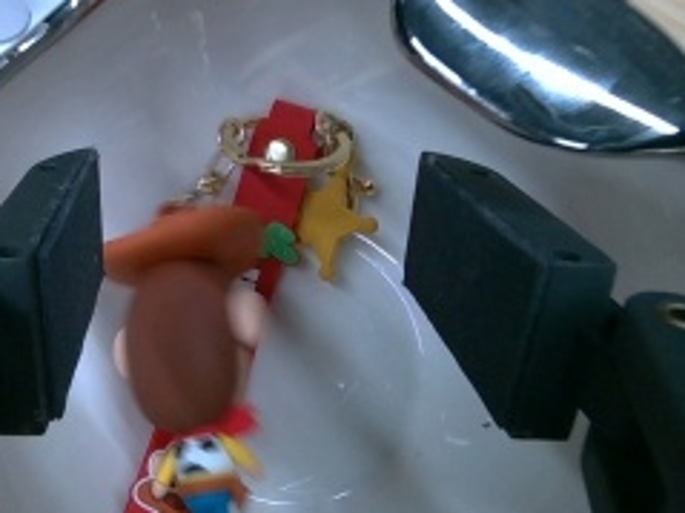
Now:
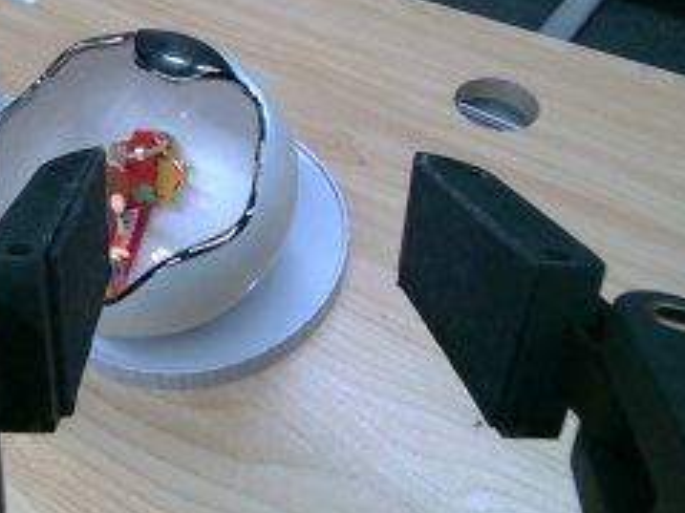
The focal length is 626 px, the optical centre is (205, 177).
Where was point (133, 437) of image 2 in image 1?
out of view
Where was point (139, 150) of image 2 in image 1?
[276, 150]
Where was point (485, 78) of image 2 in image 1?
out of view
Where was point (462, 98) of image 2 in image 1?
out of view
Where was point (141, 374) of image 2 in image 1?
out of view
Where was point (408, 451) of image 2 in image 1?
out of view
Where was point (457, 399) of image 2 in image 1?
out of view
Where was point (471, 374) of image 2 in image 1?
on the gripper
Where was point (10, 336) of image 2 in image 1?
on the gripper
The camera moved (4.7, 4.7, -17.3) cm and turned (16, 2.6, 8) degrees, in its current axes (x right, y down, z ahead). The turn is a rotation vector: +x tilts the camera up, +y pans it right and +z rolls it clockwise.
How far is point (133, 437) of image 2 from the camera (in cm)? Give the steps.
Match in image 1: out of view, so can't triangulate
Depth ≈ 26.7 cm
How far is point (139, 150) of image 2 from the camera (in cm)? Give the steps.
Match in image 1: (276, 150)
Lens distortion: small
Corrected for the turn = (276, 150) rotated by (-16, -2.6, -8) degrees = (257, 319)
Shift in y = 319 - 150 = 169 px
Pixels from centre = 319 - 177 = 142 px
Depth = (focal length * move down - pixels from centre * move ahead) / shift = (626 * 4.7 - 142 * (-17.3)) / 169 = (2942.2 - (-2456.6)) / 169 = 5398.8 / 169 = 31.9 cm
